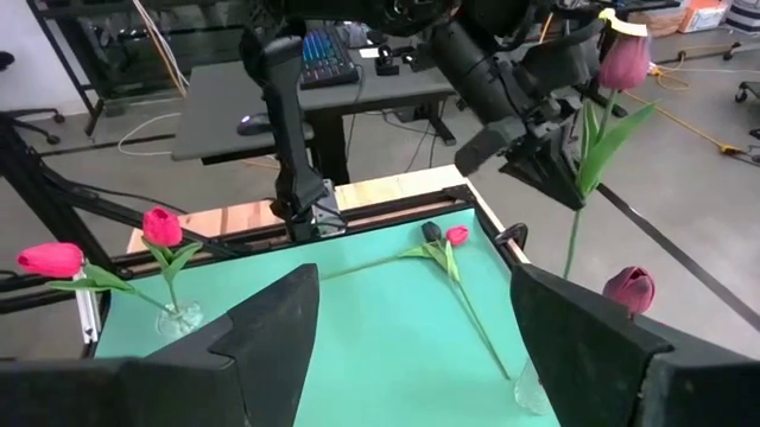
- To bring the leaf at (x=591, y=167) to the red flower at (x=54, y=260), should the robot move it toward the left or the right side of the image?
Options: left | right
- left
- When the red-headed flower at (x=624, y=70) is moved to the red flower at (x=54, y=260), does it go right or left in the photo?
Options: left | right
- left
- Which vertical direction in the frame moves the gripper away from the red-headed flower at (x=624, y=70)?
Options: down | up
- down
